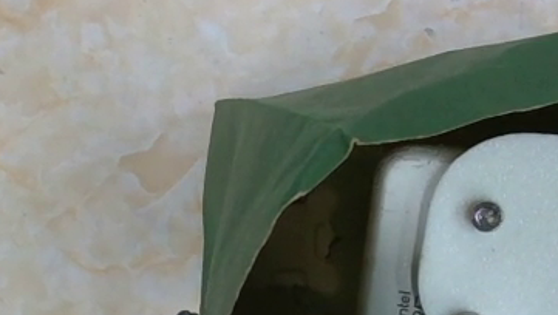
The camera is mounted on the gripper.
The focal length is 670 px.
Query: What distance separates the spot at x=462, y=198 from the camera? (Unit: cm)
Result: 12.1 centimetres or so.
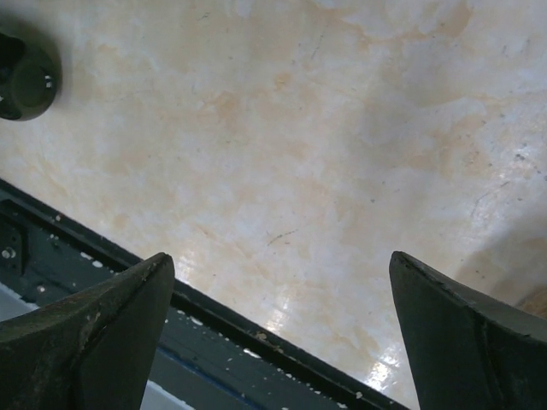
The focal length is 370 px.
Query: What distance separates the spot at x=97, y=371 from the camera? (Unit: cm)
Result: 9.1 centimetres or so.
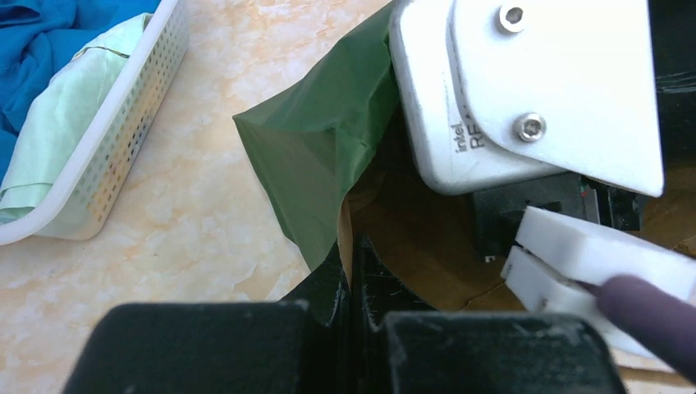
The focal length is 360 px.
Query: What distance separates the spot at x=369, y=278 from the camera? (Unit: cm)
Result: 9.7 centimetres or so.
